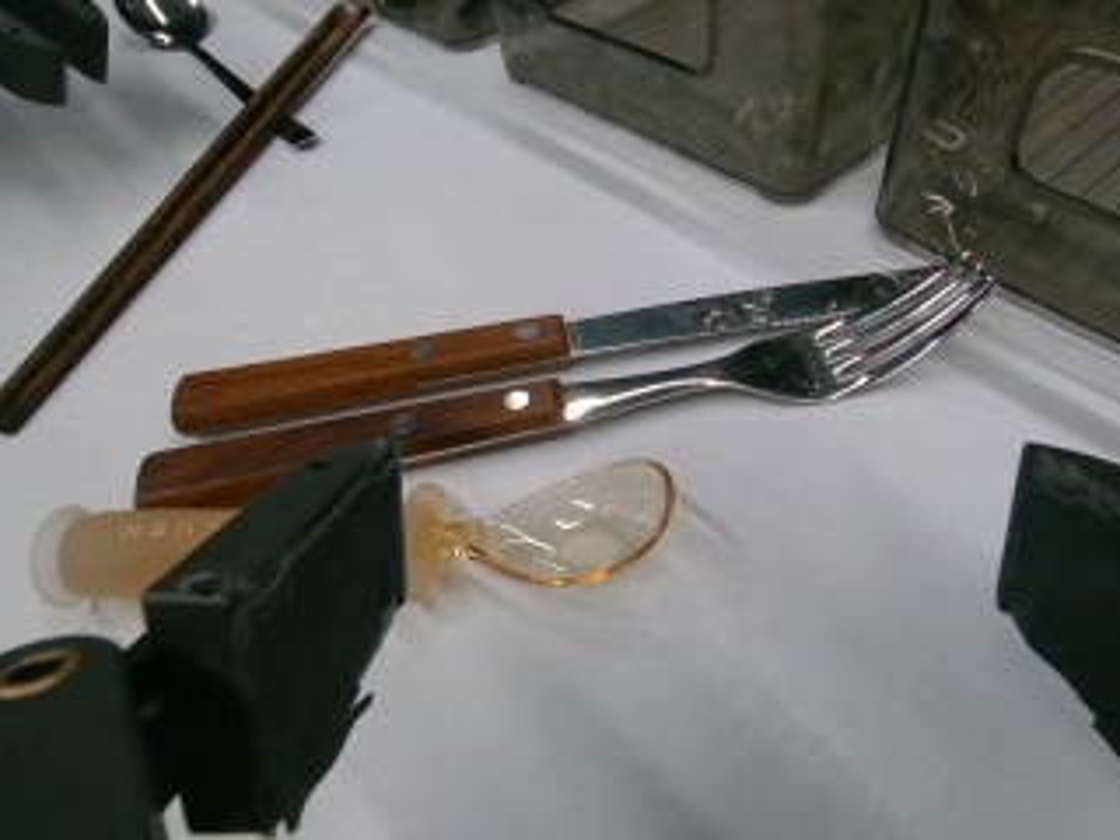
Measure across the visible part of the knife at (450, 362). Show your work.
Real size ≈ 18.4 cm
Edges: (174, 408), (903, 288)
Size in the image = √((903 - 174)² + (408 - 288)²) = 739 px
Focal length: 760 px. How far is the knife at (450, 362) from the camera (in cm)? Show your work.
Depth = focal length × real size / size in the image = 760 × 18.4 / 739 = 18.9 cm
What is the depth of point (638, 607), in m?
0.150
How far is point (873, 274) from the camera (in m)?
0.203
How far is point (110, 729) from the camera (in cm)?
5.2
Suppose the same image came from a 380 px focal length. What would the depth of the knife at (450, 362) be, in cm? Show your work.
Depth = focal length × real size / size in the image = 380 × 18.4 / 739 = 9.5 cm
